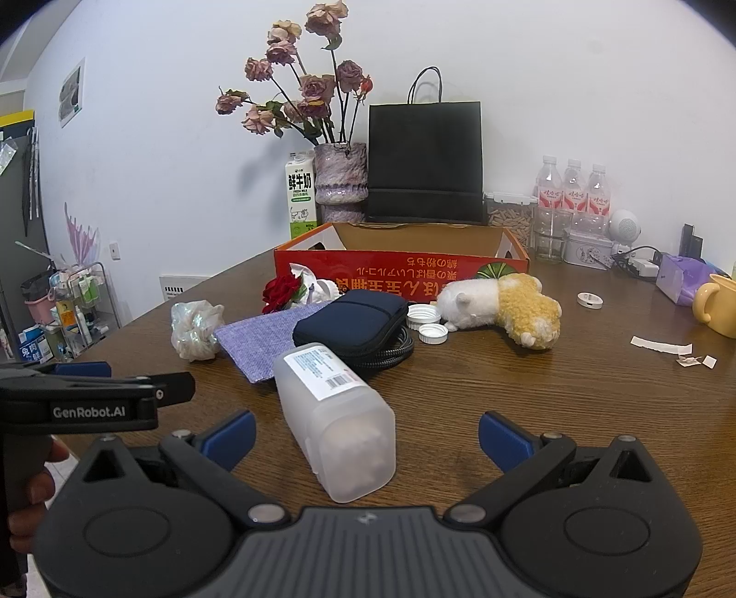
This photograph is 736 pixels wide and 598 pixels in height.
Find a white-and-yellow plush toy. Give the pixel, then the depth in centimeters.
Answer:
(504, 307), 33.7 centimeters

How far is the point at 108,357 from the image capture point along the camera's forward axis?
35.2 cm

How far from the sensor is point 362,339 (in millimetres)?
269

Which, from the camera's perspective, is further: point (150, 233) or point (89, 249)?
point (89, 249)

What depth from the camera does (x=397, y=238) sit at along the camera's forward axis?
2.058 ft

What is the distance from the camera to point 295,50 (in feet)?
1.68

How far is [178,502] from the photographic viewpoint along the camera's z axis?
5.3cm

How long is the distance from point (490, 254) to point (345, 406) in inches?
20.51

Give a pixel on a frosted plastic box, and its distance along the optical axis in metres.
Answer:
(335, 418), 0.160 metres

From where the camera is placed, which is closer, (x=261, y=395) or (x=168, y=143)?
(x=261, y=395)

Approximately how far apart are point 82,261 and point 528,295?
227.4 cm

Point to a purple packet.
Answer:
[681,278]

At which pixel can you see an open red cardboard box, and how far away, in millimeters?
[400, 267], 413 millimeters

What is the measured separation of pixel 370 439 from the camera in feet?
0.55

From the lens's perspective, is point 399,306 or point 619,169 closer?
point 399,306

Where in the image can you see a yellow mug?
(717, 306)

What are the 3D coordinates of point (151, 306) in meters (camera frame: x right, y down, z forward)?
(-1.038, -0.125, 1.396)

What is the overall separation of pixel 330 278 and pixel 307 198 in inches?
18.62

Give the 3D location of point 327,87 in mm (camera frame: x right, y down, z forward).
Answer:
(-86, -515, 580)

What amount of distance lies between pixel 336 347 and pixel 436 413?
9.2 cm

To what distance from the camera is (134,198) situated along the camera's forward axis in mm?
1160

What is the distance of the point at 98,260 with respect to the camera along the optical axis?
4.697 feet
